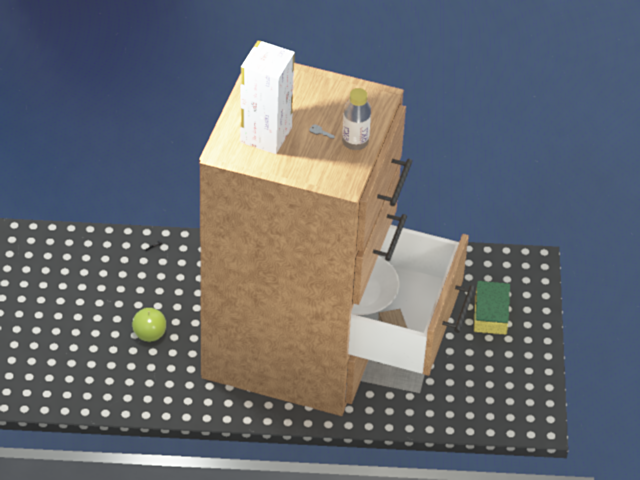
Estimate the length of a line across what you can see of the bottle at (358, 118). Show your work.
Real span: about 4.6 cm
Edge pixels: (343, 118), (370, 119)
Span in pixels = sqrt((370 - 343)^2 + (119 - 118)^2) = 27 px
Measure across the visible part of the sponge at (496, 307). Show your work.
Real span: about 6.4 cm
Edge pixels: (475, 306), (508, 308)
Span in pixels = sqrt((508 - 475)^2 + (308 - 306)^2) = 33 px
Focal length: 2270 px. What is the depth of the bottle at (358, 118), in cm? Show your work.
Distance = focal length * real span / span in pixels = 2270 * 4.6 / 27 = 386.7 cm
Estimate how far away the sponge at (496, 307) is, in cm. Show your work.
Distance = focal length * real span / span in pixels = 2270 * 6.4 / 33 = 440.2 cm
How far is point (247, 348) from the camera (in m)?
4.211
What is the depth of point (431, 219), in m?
5.553
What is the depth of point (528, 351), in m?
4.393
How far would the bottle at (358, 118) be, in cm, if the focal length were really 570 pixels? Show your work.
Distance = focal length * real span / span in pixels = 570 * 4.6 / 27 = 97.1 cm
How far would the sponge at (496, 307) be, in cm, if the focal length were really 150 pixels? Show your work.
Distance = focal length * real span / span in pixels = 150 * 6.4 / 33 = 29.1 cm
